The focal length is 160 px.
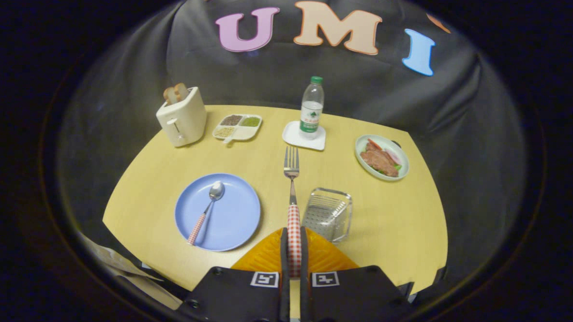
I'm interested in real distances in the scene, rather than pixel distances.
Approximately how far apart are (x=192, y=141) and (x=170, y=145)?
0.417 feet

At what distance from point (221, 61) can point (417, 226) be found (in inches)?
41.63

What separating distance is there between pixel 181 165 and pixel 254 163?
9.94 inches

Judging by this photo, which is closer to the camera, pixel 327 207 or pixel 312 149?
pixel 327 207

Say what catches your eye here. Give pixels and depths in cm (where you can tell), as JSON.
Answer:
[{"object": "fork", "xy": [292, 174]}, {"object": "spoon", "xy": [207, 210], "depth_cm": 31.9}, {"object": "blue plate", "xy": [235, 219], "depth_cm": 31.9}, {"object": "wire cutlery holder", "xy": [328, 214]}]

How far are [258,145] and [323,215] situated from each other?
0.319 m

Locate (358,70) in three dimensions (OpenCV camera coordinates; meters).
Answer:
(0.285, -0.432, 0.497)

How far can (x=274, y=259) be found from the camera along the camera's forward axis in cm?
8.3

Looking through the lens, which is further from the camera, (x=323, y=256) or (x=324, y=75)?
(x=324, y=75)

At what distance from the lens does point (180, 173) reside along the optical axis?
41.6 cm

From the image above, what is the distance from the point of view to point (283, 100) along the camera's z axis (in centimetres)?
69.5

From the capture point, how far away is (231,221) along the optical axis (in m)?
0.316

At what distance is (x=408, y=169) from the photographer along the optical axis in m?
0.396

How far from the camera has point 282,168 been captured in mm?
439

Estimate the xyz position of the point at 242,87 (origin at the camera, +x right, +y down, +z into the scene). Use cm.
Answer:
(-22.1, -41.1, 67.9)

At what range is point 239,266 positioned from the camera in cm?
7.3

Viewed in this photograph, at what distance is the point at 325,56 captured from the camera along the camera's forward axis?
48.9 centimetres

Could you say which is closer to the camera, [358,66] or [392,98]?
[358,66]
